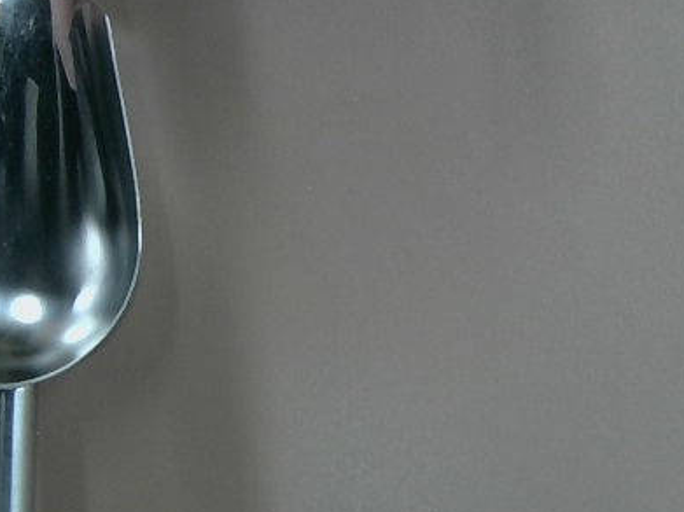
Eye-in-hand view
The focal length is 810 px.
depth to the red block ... can't see any red block
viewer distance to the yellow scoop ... not found
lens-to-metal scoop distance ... 29.5 cm
